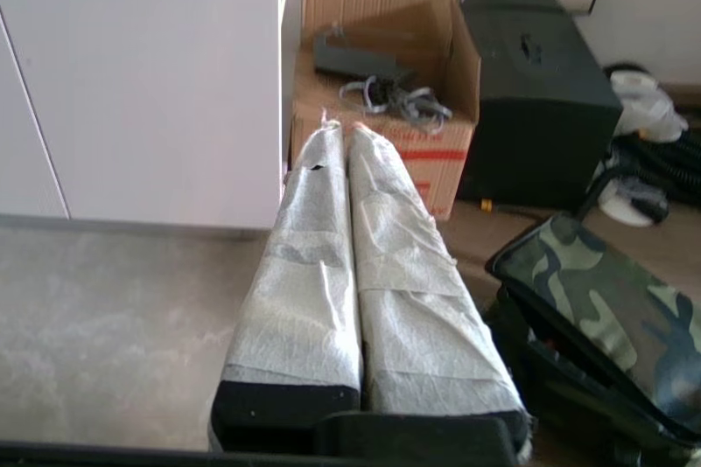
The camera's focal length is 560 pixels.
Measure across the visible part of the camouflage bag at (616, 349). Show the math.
Physical size: about 23.8 cm
Endpoints: (562, 429), (662, 282)
Size in the image = sqrt((662 - 562)^2 + (429 - 282)^2) = 178 px
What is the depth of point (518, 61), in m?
1.062
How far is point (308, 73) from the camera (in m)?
1.061
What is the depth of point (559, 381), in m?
0.693
